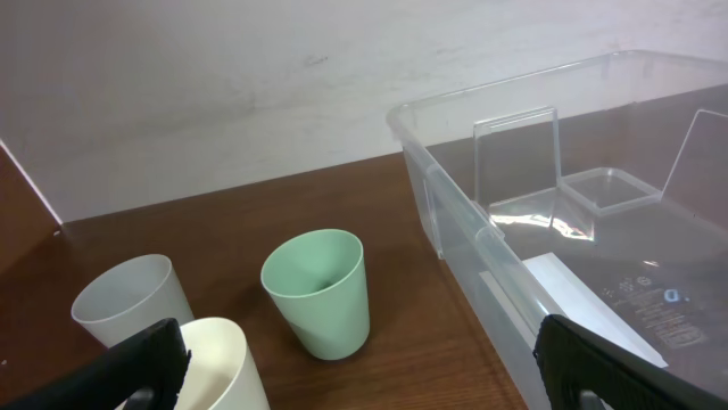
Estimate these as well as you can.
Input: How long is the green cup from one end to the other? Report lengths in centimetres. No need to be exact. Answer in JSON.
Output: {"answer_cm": 10}
